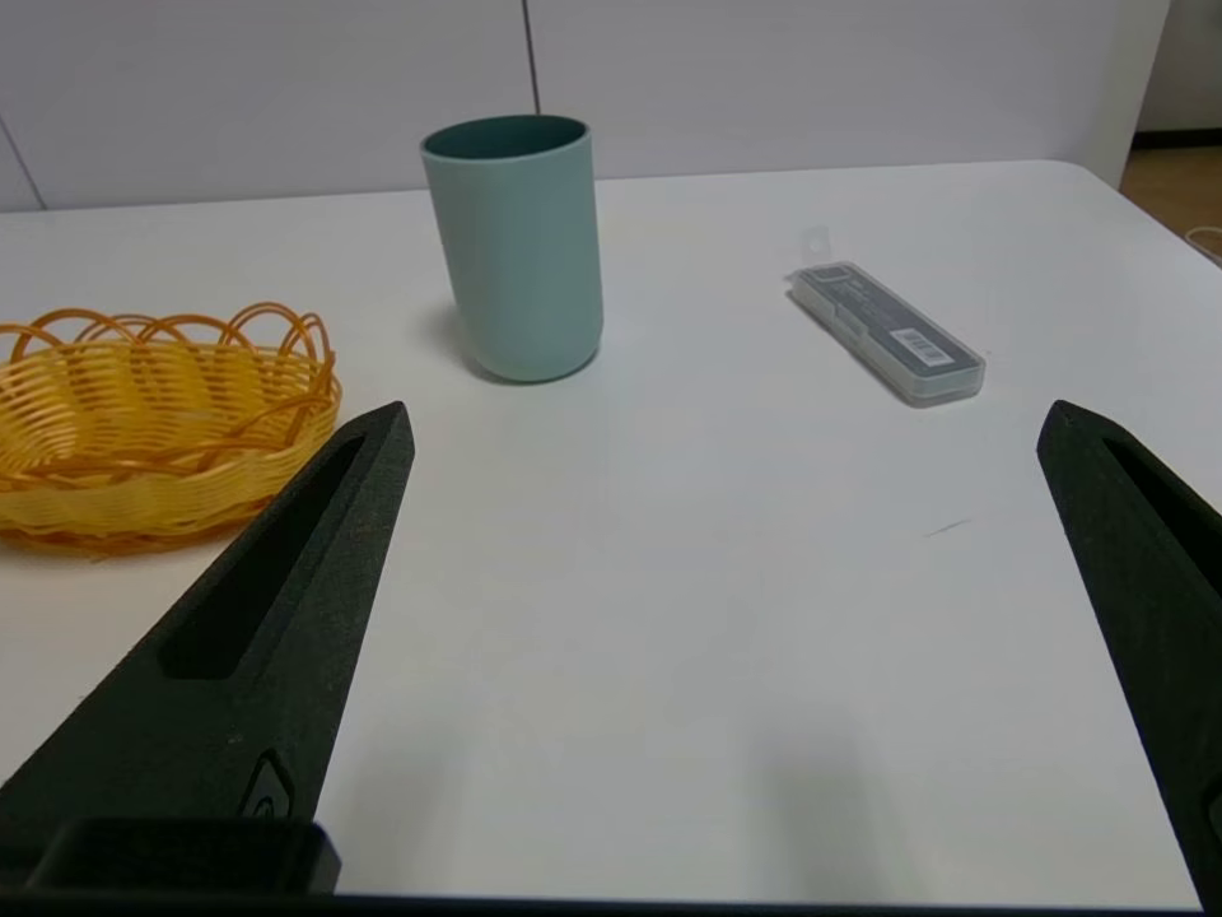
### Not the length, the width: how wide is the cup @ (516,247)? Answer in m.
0.066 meters

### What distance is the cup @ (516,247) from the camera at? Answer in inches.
13.5 inches

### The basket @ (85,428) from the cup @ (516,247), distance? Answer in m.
0.201 meters

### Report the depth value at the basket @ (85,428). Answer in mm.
352 millimeters

